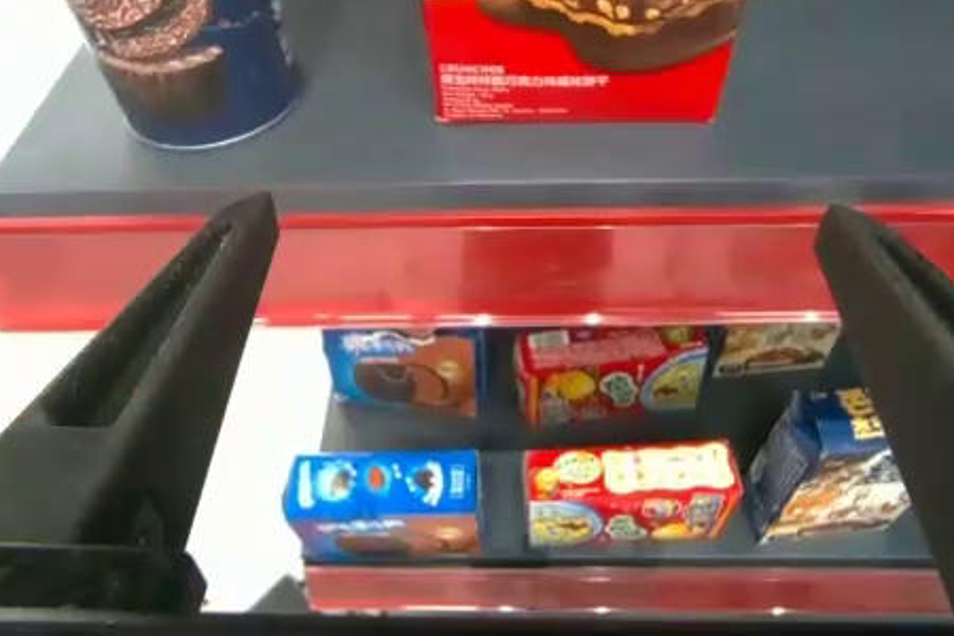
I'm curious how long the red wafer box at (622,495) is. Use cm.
15.2 centimeters
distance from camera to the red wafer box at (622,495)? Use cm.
49.4 centimeters
